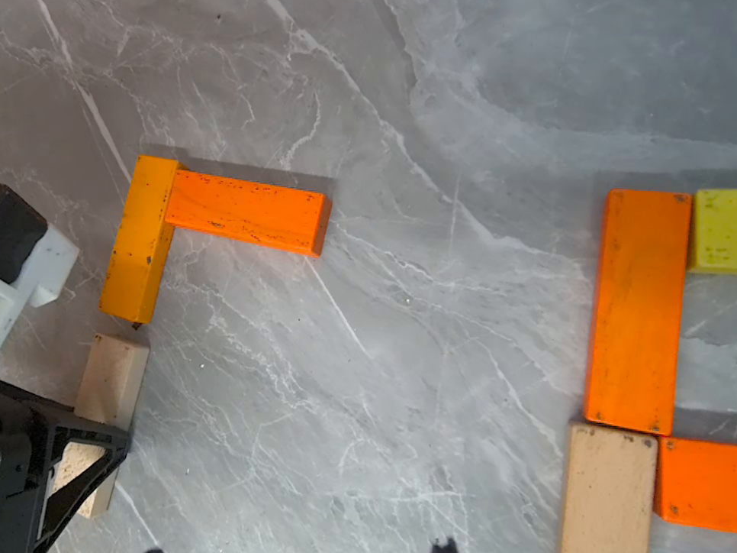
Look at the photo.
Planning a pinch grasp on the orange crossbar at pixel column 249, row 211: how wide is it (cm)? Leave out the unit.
2.9

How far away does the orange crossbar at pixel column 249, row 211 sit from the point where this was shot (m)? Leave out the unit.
0.273

